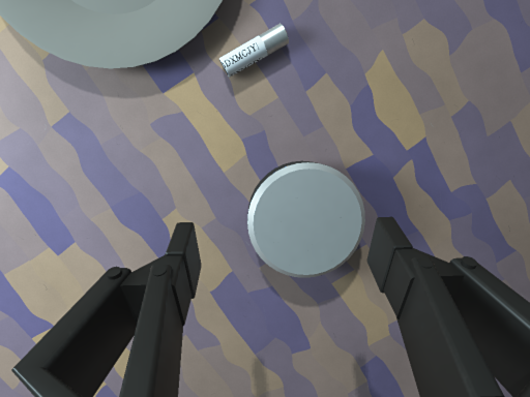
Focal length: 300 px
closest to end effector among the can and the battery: can
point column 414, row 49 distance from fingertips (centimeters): 19.5
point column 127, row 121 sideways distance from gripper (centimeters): left 11.0
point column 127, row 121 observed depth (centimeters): 22.5
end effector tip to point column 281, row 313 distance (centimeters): 15.0
